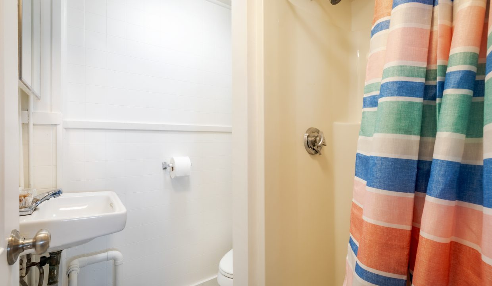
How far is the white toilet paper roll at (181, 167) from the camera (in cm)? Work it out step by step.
Opposite edges: (180, 156), (180, 177)
Real size ≈ 14.5 cm
Size in pixels = 177 − 156 = 21 px
Focal length ≈ 220 px
Depth = focal length × real size / size in pixels = 220 × 14.5 / 21 = 151.9 cm
